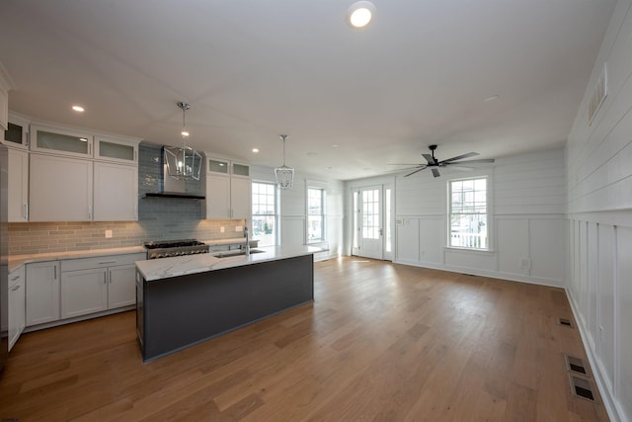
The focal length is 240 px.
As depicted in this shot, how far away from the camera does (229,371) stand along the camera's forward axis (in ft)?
7.50

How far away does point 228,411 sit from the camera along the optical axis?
5.98 ft

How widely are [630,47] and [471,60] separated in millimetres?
869

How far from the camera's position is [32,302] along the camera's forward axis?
2992mm

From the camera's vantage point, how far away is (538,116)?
313 cm

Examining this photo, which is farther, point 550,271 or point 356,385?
point 550,271

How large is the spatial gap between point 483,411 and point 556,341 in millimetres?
1797

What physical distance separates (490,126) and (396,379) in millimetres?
3475

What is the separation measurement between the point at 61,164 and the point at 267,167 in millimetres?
3646

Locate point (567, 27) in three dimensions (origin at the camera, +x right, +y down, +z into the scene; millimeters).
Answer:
(1716, -1254, 1665)

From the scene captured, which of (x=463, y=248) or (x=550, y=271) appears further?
(x=463, y=248)

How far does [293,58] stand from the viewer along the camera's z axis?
6.49 ft

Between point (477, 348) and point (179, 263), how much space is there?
3391mm

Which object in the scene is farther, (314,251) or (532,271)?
(532,271)

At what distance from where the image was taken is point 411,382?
2125 millimetres

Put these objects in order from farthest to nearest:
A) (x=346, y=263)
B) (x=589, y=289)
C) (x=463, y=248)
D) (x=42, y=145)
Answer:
(x=346, y=263) → (x=463, y=248) → (x=42, y=145) → (x=589, y=289)

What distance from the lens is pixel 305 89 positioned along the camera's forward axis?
8.04 ft

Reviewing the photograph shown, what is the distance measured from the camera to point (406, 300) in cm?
405

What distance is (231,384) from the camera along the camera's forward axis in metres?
2.10

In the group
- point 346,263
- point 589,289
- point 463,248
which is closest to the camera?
point 589,289

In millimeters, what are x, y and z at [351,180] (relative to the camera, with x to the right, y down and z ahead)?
(1195, -1043, 8312)

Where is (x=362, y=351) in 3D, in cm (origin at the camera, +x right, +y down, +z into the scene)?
(50, 150, 261)

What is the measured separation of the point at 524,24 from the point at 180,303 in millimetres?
3765
